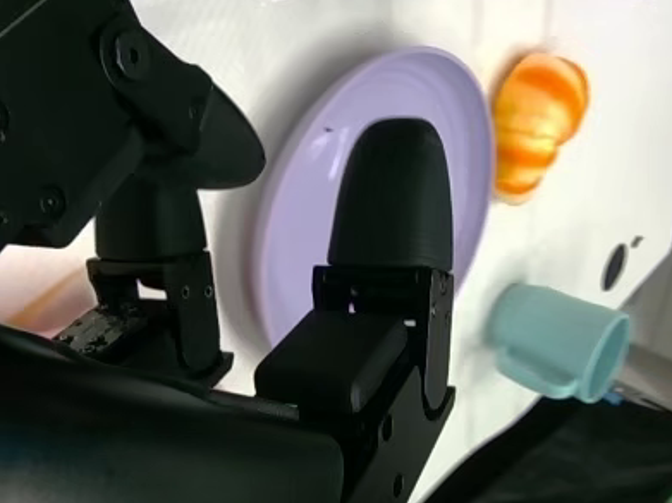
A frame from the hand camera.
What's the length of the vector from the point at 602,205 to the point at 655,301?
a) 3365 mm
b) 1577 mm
b
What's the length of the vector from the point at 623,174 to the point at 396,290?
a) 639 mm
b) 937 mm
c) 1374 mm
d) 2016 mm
a
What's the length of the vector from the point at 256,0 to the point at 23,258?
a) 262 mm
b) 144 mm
b
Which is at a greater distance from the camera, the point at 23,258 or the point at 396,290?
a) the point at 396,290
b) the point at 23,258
b
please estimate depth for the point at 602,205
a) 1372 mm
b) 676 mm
b
